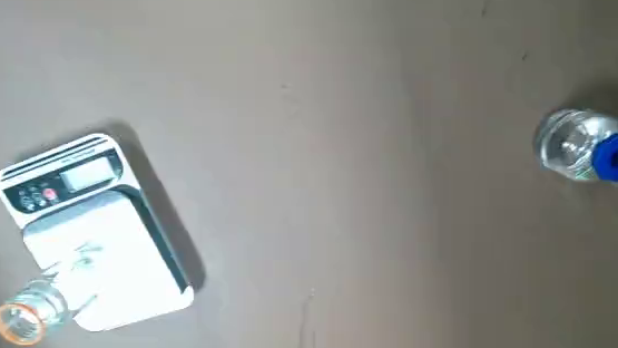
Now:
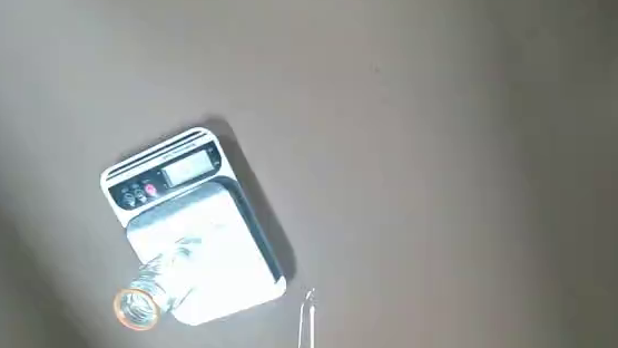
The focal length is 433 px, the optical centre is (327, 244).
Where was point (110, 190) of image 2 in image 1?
[6, 191]
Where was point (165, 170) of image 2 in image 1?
[65, 174]
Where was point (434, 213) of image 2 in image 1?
[341, 230]
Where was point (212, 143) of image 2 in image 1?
[113, 150]
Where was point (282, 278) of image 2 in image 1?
[189, 288]
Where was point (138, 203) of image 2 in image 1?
[37, 207]
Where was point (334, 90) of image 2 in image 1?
[240, 103]
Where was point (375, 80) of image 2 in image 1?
[282, 96]
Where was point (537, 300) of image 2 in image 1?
[440, 317]
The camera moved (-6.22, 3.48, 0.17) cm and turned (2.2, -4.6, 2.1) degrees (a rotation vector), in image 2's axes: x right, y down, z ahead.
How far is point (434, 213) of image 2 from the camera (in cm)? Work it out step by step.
In image 1: (341, 230)
Lens distortion: small
Corrected for the turn = (341, 230) rotated by (-2.2, 4.6, -2.1) degrees = (376, 245)
Parallax in x = 376 - 434 = -58 px
Pixels from centre = 376 - 327 = 49 px
Depth = (focal length * move right - pixels from centre * move ahead) / parallax = (433 * (-6.22) - 49 * 0.17) / (-58) = (-2693.26 - 8.33) / (-58) = -2701.59 / (-58) = 46.6 cm
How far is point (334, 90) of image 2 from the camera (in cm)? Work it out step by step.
In image 1: (240, 103)
Lens distortion: small
Corrected for the turn = (240, 103) rotated by (-2.2, 4.6, -2.1) degrees = (272, 125)
Parallax in x = 272 - 334 = -62 px
Pixels from centre = 272 - 327 = -55 px
Depth = (focal length * move right - pixels from centre * move ahead) / parallax = (433 * (-6.22) - (-55) * 0.17) / (-62) = (-2693.26 - (-9.35)) / (-62) = -2683.91 / (-62) = 43.3 cm
